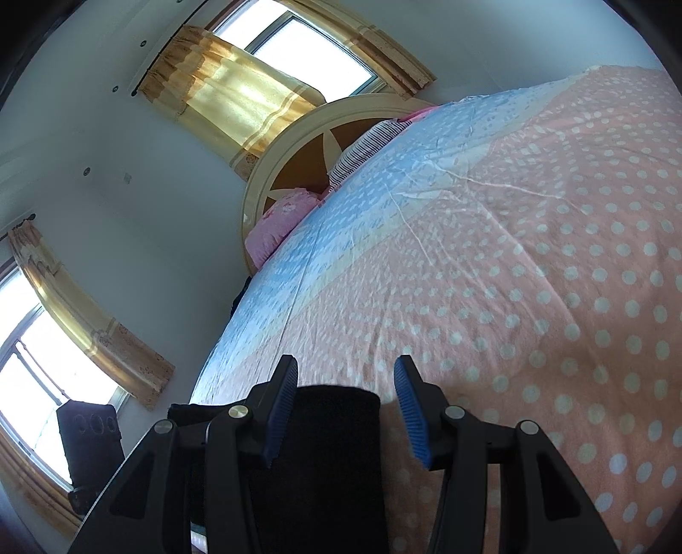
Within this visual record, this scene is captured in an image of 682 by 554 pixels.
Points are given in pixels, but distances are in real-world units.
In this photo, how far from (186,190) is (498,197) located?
2.27 metres

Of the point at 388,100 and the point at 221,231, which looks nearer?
the point at 388,100

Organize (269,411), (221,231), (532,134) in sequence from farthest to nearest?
(221,231) > (532,134) > (269,411)

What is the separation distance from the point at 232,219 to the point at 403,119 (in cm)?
148.4

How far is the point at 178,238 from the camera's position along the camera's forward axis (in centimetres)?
198.8

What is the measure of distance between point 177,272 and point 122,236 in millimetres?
660

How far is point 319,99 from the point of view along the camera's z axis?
4.780 feet

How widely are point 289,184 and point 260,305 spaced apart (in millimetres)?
1235

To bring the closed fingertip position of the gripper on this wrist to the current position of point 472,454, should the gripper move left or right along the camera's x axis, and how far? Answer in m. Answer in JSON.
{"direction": "right", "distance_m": 0.034}

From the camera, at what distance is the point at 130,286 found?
156.2 cm

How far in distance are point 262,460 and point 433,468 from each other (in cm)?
5.2

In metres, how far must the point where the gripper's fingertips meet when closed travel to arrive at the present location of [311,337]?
0.24

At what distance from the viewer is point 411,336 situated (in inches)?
7.62

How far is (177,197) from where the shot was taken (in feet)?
5.91

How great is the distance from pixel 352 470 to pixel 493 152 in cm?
39.9

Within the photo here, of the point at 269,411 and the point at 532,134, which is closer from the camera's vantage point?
the point at 269,411

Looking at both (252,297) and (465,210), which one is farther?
(252,297)

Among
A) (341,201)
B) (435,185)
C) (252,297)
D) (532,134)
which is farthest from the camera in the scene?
(252,297)

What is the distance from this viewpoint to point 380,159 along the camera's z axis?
101.4 centimetres

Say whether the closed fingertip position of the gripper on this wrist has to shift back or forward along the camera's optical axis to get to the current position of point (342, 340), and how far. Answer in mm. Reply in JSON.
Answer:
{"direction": "forward", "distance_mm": 147}

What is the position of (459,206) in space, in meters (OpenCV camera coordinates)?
(0.136, -0.102, 0.273)

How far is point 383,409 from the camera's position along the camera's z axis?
16.7cm

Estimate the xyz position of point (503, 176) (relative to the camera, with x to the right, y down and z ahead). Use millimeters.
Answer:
(177, -130, 229)

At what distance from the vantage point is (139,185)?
1.70 m

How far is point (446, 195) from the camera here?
0.33 m

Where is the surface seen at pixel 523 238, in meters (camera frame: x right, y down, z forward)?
(0.131, -0.040, 0.154)

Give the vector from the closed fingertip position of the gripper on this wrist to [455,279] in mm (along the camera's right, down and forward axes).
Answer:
(88, -47, 66)
